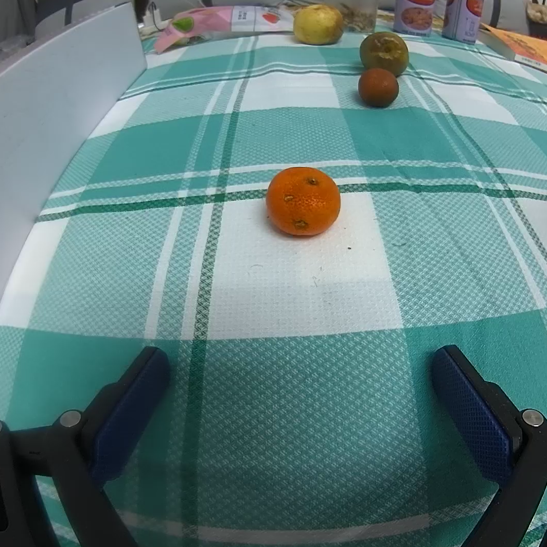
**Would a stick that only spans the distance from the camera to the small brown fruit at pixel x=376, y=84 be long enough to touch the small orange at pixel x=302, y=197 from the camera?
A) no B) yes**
B

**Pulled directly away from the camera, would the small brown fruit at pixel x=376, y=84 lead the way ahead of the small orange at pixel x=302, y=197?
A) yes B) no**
A

